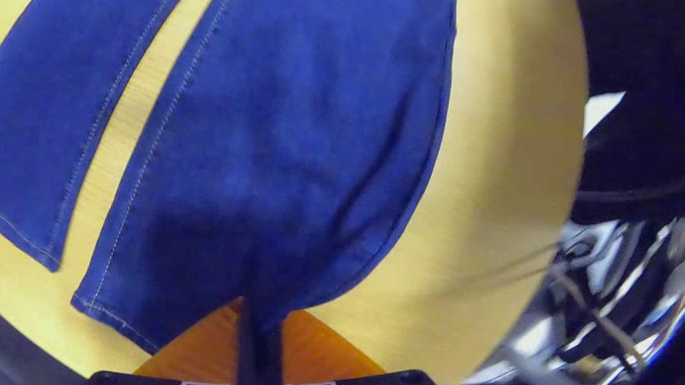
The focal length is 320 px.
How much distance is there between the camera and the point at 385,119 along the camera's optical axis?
7.44 inches

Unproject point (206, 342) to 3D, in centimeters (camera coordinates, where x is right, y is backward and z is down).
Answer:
(-4.3, -9.3, 6.2)

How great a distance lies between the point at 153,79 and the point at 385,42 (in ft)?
0.519

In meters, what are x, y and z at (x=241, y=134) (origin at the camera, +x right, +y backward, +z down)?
(-0.058, -0.175, -0.038)

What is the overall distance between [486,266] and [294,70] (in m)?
0.199

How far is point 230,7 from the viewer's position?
0.174 meters

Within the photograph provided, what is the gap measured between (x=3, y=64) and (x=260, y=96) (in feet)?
0.799

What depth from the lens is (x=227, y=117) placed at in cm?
17.4

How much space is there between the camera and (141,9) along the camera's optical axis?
157 mm

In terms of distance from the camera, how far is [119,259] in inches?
6.25

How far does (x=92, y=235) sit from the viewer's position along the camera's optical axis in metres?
0.156

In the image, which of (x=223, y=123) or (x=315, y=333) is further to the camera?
(x=223, y=123)

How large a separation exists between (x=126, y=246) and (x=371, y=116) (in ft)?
0.582

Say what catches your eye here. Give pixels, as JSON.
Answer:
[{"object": "free cuff", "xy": [7, 204]}]

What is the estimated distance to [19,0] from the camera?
0.128 m

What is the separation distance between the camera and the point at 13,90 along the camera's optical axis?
13.4 cm
